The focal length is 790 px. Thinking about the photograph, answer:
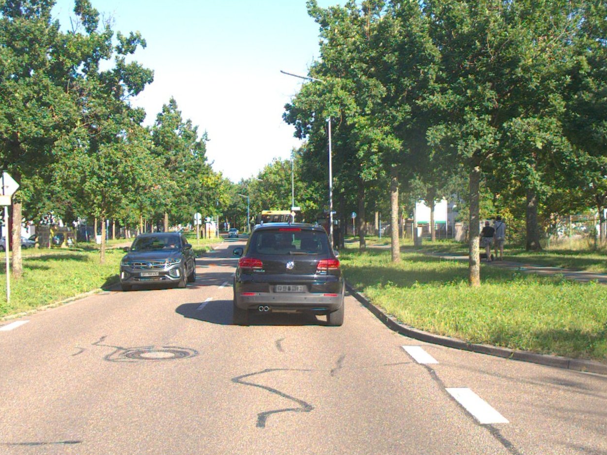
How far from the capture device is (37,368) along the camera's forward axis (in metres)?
9.21

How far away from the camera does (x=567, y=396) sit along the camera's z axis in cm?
751

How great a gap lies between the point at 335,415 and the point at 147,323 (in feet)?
23.9

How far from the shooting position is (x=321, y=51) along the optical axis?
634 inches

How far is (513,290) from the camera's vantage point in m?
16.6

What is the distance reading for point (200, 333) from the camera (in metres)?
11.9

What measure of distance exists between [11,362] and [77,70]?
53.2 feet

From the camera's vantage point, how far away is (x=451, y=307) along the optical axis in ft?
44.8

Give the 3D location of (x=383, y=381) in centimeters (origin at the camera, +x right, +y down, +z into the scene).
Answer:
(83, 153, 819)

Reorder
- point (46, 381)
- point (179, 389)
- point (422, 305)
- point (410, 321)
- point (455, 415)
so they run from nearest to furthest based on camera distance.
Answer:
point (455, 415)
point (179, 389)
point (46, 381)
point (410, 321)
point (422, 305)

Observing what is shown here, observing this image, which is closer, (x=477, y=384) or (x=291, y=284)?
(x=477, y=384)

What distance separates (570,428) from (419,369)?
2.84m

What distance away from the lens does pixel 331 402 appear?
23.6ft

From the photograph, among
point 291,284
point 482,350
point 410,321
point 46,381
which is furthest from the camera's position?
point 410,321

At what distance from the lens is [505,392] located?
7.76m

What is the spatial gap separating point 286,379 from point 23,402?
263cm

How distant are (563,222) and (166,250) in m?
31.9

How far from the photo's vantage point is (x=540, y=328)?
1121 cm

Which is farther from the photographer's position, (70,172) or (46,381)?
(70,172)

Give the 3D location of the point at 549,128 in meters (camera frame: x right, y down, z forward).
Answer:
(4.88, -1.87, 15.70)

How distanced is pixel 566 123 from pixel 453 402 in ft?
35.6

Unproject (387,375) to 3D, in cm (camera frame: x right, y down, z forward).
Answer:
(92, 154, 863)

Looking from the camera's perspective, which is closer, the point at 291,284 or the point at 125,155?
the point at 291,284
